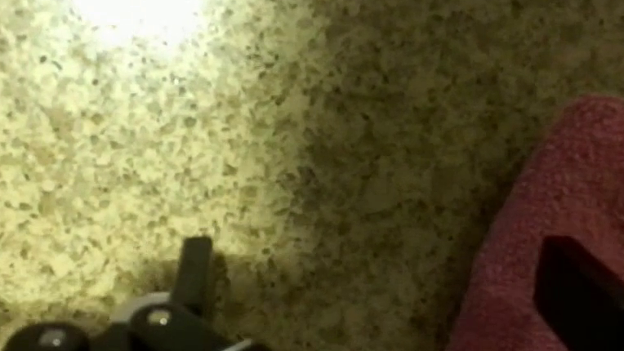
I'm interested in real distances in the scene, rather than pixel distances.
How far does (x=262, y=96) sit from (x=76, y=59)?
0.186 feet

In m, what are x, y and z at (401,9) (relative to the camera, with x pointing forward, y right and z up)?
(0.193, 0.028, 0.052)

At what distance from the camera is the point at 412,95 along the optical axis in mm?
195

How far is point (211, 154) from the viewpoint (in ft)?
0.602

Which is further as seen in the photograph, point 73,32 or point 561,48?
point 561,48

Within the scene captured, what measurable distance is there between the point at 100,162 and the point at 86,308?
0.149 ft

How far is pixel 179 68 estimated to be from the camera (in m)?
0.181

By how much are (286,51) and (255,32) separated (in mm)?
11

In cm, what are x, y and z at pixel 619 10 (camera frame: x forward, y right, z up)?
(20.6, 10.0, 5.4)

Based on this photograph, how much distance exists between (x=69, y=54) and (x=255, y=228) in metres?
0.077

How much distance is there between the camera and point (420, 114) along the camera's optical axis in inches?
7.71

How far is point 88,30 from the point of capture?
175 millimetres

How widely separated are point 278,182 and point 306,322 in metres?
0.047

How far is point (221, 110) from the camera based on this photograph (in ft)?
0.602

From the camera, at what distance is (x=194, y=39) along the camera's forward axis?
18.1cm

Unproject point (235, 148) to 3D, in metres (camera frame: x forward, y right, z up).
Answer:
(0.185, -0.024, 0.008)

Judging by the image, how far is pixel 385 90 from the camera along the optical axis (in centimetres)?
19.3

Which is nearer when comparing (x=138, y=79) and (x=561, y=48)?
(x=138, y=79)

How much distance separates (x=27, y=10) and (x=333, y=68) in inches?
3.65

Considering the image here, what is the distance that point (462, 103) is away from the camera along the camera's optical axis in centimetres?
19.8
